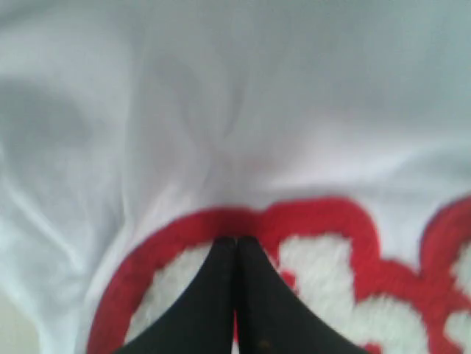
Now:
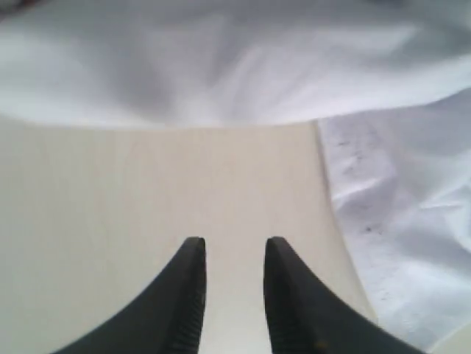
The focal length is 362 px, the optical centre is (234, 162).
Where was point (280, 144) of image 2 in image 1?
out of view
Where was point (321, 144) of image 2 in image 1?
out of view
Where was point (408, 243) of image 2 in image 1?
out of view
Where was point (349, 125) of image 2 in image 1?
out of view
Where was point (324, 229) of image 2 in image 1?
out of view
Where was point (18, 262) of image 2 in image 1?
out of view
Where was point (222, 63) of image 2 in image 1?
out of view
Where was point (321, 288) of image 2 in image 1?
on the gripper
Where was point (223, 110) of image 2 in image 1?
out of view
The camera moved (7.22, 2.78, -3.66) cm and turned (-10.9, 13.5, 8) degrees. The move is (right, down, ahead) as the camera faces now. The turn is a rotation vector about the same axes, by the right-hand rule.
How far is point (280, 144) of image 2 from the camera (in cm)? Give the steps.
Same point in image 1: out of view, so can't triangulate
Depth ~ 19.6 cm
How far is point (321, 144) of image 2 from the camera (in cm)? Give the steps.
Same point in image 1: out of view, so can't triangulate
Depth ~ 19.8 cm
